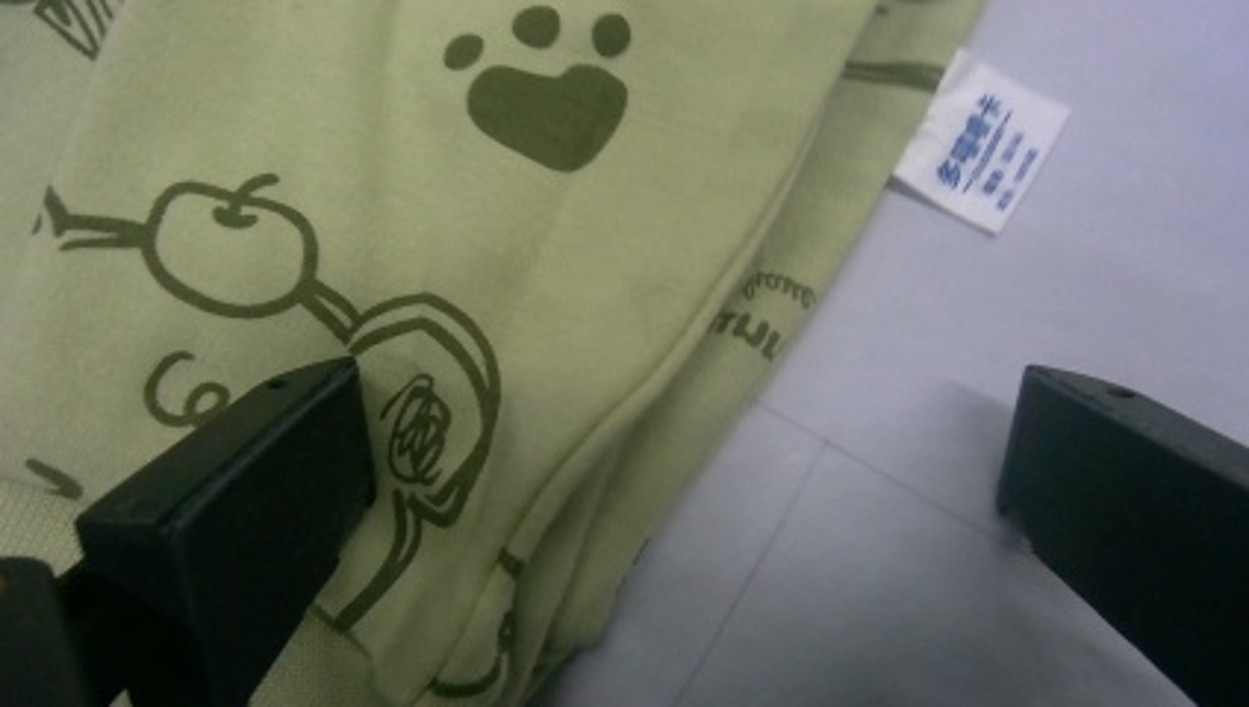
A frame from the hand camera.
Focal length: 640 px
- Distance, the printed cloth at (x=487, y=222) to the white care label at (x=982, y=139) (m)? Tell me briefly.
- ~0.084 m
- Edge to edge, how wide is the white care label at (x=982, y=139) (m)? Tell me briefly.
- roughly 0.020 m
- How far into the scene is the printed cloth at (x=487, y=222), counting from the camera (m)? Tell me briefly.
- Estimated at 0.092 m.
